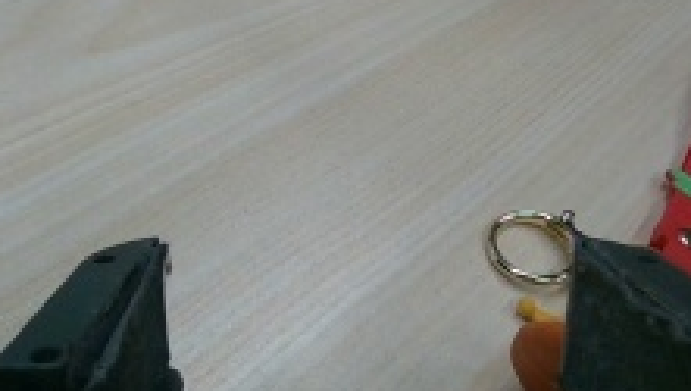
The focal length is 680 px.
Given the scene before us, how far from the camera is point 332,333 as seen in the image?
142 millimetres

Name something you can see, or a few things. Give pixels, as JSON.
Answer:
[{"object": "brass ring", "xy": [529, 245]}]

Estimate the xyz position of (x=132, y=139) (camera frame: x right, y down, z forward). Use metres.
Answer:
(-0.053, -0.014, 0.167)

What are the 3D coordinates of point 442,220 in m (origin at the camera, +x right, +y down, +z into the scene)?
(0.024, 0.006, 0.171)

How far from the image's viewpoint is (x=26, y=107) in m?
0.166

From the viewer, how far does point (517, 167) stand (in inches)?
7.45

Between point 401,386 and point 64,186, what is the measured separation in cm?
8.8

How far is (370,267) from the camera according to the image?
0.512ft

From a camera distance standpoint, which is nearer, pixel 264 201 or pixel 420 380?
pixel 420 380

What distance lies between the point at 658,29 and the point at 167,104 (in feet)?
0.594

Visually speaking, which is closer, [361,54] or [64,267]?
[64,267]

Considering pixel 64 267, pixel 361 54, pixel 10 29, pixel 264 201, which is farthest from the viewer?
pixel 361 54

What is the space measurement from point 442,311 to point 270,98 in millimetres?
76

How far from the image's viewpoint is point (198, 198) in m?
0.159

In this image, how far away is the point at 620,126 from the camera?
0.211 meters

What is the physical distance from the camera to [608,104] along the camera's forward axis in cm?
21.7

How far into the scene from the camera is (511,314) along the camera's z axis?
0.510 ft
